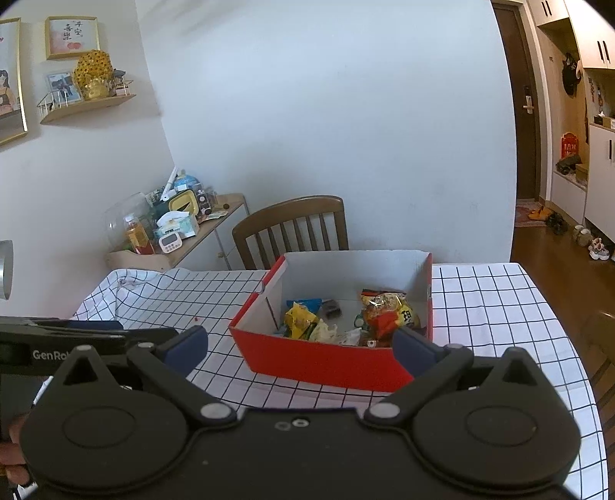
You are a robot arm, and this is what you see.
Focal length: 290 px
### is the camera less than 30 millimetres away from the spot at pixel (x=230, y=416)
no

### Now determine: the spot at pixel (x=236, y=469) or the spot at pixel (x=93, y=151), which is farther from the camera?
the spot at pixel (x=93, y=151)

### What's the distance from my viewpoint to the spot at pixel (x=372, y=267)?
506 millimetres

